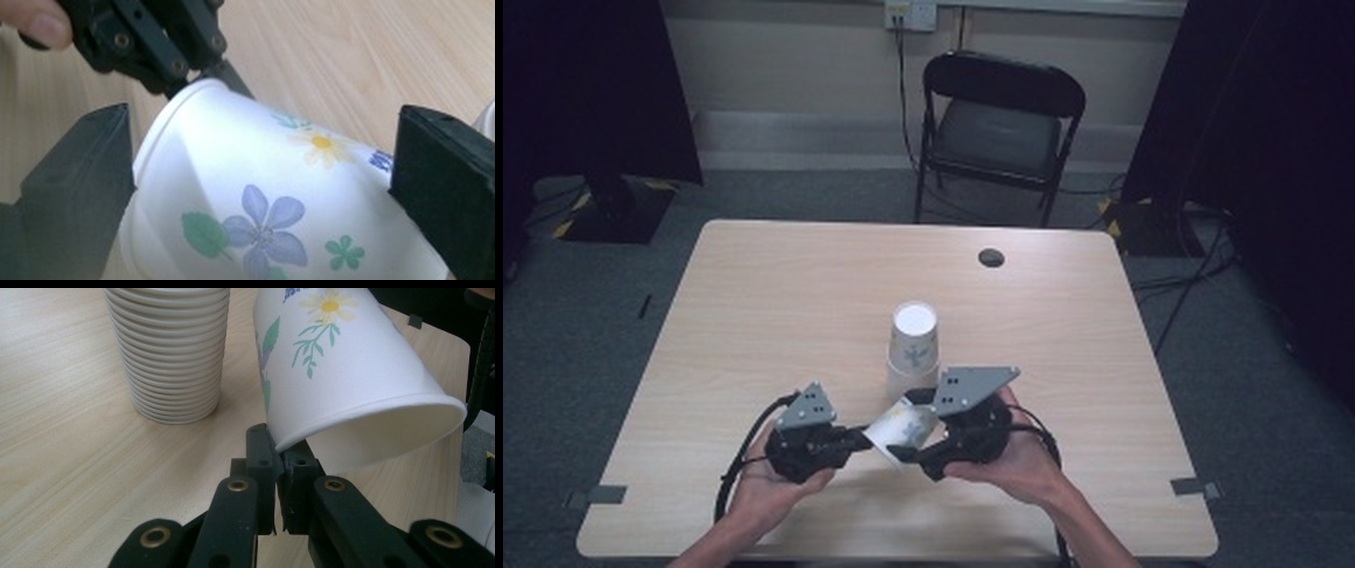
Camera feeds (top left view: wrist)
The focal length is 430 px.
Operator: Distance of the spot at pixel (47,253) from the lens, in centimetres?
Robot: 6.7 cm
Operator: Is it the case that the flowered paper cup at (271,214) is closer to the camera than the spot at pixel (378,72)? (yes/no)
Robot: yes
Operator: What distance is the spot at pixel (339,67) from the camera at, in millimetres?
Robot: 308 mm
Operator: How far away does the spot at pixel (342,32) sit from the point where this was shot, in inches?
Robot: 13.0 in
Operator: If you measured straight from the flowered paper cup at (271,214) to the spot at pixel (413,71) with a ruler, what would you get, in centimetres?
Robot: 25.8 cm
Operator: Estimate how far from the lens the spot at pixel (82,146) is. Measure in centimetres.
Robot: 7.7 cm
